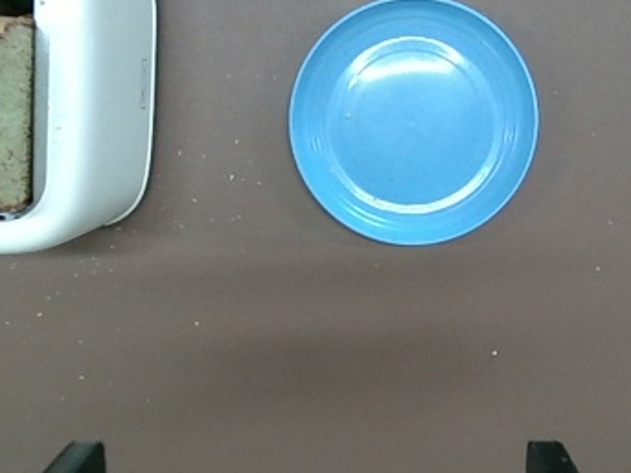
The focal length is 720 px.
Depth estimate for the point at <584, 372>, please. Report lengths in m. Roughly is fine.
=> 0.62 m.
how far is it the point at <396, 431> to the point at <267, 326>
Report lengths in m. Roughly is fine.
=> 0.15 m.
How far do you reckon the point at <381, 335> is from the point at <151, 236>, in m? Roughly is fine.
=> 0.21 m.
In three-dimensional space, how far apart are the point at <584, 372> and the point at <534, 357>, in m? Roughly is fine.
=> 0.05 m.
the point at <464, 449> further than 0.43 m from cam
=> Yes.
The point at <151, 236> — depth, in m? Roughly is fine.
=> 0.61 m.
What is the depth value of the point at <381, 335>, in m? Roughly is fine.
=> 0.62 m.
